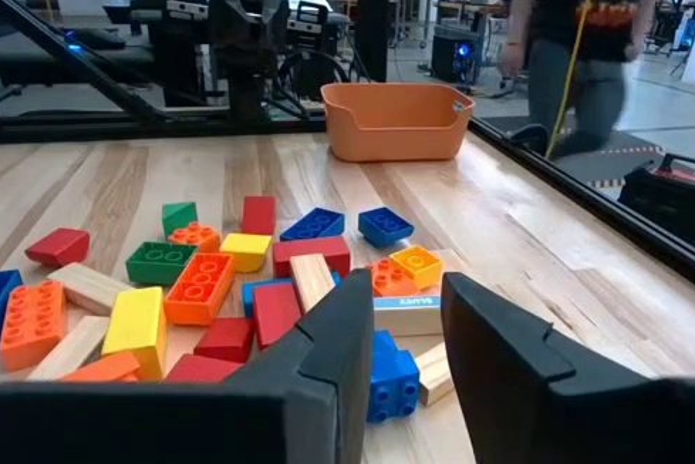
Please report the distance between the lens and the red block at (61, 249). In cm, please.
Roughly 37.2 centimeters from the viewpoint.
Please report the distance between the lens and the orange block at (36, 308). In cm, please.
Roughly 30.7 centimeters from the viewpoint.
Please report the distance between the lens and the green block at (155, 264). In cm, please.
Roughly 35.6 centimeters from the viewpoint.
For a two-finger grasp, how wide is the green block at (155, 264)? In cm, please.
That'd be about 4.5 centimeters.
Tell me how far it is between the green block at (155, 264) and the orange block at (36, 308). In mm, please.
80 millimeters or so.
